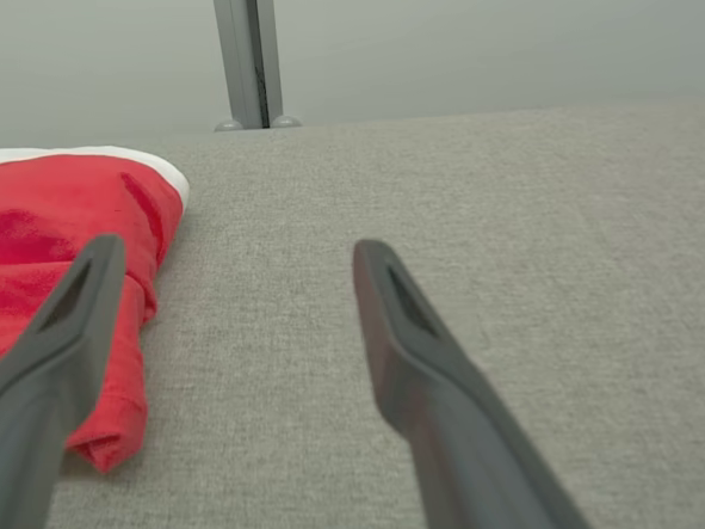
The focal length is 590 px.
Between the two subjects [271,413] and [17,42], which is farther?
[17,42]

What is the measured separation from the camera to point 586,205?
0.299m

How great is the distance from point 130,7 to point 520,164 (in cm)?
47.9

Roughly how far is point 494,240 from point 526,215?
1.15 inches

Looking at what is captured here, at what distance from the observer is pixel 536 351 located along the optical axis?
0.736 ft

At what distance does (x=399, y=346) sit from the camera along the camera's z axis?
0.085m

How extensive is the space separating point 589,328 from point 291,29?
0.506 meters

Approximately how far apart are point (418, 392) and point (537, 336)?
160mm

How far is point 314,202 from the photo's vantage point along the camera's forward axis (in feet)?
1.005

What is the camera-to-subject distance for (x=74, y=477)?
0.179 meters

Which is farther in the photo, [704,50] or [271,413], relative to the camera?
[704,50]

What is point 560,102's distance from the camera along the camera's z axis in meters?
0.686

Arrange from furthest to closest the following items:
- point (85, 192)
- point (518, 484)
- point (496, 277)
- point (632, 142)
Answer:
1. point (632, 142)
2. point (496, 277)
3. point (85, 192)
4. point (518, 484)

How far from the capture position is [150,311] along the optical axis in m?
0.231

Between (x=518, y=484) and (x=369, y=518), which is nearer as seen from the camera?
(x=518, y=484)

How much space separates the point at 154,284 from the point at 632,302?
19.3 cm

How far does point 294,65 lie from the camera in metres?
0.651

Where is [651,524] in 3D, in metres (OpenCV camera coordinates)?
(0.080, 0.070, 0.177)

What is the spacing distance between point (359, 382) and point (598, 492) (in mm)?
76

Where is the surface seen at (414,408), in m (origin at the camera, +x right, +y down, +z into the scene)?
(0.008, 0.019, 0.083)

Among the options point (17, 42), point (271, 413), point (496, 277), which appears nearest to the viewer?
point (271, 413)

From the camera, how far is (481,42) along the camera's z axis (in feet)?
2.107

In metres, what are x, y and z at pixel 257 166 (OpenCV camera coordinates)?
(-0.057, -0.059, 0.345)
